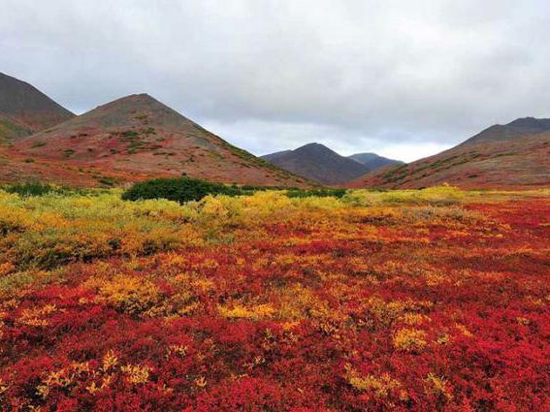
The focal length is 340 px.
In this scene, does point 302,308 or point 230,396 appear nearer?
point 230,396

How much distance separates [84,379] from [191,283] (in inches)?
154

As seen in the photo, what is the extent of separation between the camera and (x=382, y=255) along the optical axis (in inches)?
493

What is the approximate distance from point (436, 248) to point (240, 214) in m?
9.87

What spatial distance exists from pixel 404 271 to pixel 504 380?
530 cm

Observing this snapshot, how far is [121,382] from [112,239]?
316 inches

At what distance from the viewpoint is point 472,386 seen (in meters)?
5.14

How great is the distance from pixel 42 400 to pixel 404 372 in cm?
549

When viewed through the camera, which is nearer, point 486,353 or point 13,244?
point 486,353

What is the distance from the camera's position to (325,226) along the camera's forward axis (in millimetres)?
17404

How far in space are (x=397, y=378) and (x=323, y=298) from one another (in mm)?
3232

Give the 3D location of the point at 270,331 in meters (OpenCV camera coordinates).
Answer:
(-0.09, 2.48, 6.71)

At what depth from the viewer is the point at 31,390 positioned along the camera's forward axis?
5051 millimetres

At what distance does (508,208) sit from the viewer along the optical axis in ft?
79.3

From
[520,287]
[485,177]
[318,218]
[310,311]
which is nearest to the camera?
[310,311]

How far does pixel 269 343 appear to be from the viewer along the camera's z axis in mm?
6380

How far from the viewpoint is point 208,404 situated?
4778 millimetres

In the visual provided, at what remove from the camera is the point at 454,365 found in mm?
5662

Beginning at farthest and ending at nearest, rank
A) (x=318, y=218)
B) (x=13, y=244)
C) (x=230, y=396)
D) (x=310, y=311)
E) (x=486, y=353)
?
(x=318, y=218)
(x=13, y=244)
(x=310, y=311)
(x=486, y=353)
(x=230, y=396)

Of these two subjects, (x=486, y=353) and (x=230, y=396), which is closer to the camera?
(x=230, y=396)

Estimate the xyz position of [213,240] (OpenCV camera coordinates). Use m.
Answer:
(-2.49, 1.43, 13.88)

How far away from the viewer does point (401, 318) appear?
24.1 ft

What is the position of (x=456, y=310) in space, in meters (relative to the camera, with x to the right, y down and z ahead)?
(4.16, 2.41, 7.71)
